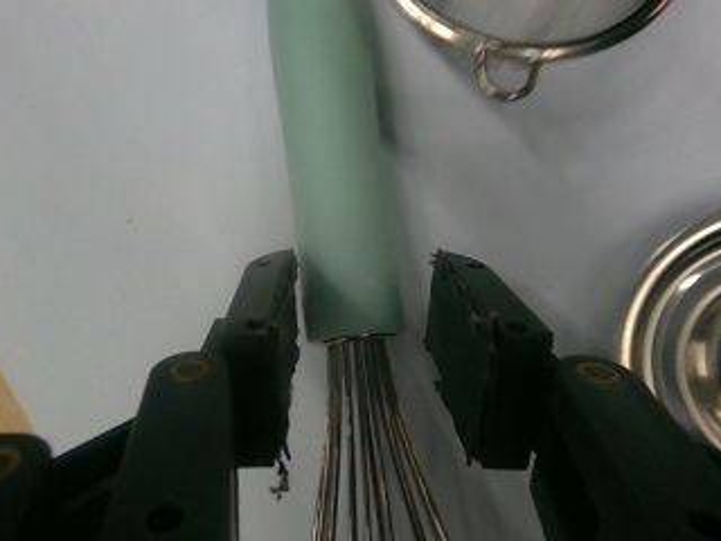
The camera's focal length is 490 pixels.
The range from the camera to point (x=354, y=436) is 0.095m.
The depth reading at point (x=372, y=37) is 0.137m.
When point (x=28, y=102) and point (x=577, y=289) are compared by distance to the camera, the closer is point (x=577, y=289).
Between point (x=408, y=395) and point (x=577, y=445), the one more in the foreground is point (x=577, y=445).
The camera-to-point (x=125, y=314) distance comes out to 0.136m.
